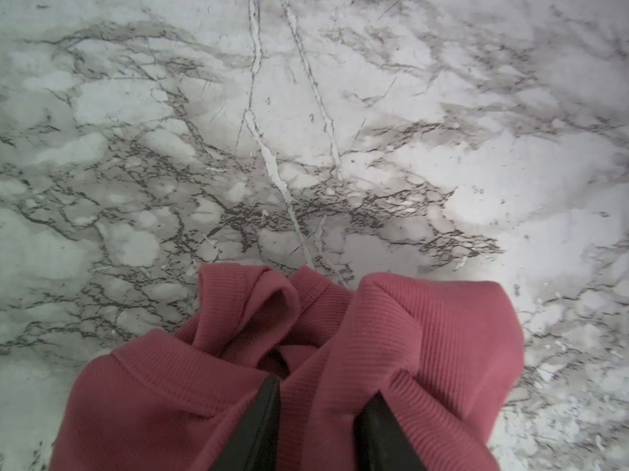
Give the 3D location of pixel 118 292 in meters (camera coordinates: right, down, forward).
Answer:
(-0.115, 0.032, 0.155)

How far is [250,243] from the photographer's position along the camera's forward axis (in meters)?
0.173

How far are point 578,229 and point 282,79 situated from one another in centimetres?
26.7

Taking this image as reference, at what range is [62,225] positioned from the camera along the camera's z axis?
15.8 cm

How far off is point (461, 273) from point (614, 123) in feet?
0.747

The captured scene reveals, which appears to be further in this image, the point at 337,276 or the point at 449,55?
the point at 449,55

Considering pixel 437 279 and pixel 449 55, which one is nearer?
pixel 437 279

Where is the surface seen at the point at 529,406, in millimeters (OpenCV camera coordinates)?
(149, 111, 178)

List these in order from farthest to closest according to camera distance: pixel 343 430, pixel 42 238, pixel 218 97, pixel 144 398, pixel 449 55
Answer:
pixel 449 55
pixel 218 97
pixel 42 238
pixel 144 398
pixel 343 430

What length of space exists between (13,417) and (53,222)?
97 millimetres

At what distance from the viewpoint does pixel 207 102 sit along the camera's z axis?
191mm

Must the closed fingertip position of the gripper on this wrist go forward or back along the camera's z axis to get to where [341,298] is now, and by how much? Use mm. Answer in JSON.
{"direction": "forward", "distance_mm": 59}

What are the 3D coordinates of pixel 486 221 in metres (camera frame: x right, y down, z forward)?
(0.135, -0.010, 0.205)

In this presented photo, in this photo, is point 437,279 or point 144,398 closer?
point 144,398

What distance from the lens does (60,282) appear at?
152 mm

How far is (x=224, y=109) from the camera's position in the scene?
0.628 ft

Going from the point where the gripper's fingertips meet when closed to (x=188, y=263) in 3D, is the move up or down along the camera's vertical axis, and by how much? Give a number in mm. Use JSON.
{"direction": "up", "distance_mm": 36}

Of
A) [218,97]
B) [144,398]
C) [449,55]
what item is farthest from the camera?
[449,55]

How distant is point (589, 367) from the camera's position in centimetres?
19.2

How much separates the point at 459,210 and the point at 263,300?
163 millimetres

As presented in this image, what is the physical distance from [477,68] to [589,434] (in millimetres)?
282

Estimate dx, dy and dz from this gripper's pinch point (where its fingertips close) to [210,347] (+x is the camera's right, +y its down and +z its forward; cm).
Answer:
(-4.8, -0.4, 2.9)

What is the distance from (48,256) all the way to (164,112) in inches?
4.24

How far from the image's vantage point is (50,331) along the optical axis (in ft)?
0.478

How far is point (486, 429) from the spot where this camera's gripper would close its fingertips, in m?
0.076

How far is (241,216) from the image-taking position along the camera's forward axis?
176mm

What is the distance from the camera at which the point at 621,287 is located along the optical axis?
212mm
